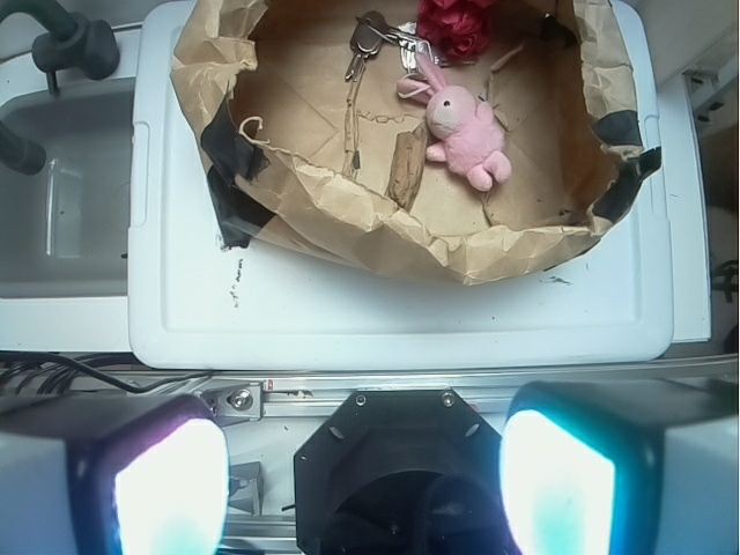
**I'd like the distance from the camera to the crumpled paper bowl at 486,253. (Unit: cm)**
18.1 cm

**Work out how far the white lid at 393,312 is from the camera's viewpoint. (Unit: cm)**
27.6 cm

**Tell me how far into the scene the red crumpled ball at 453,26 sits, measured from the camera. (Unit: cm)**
24.7 cm

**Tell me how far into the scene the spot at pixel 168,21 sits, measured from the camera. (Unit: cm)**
28.8 cm

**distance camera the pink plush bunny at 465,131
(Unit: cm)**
25.3 cm

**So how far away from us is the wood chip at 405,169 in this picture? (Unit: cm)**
27.1 cm

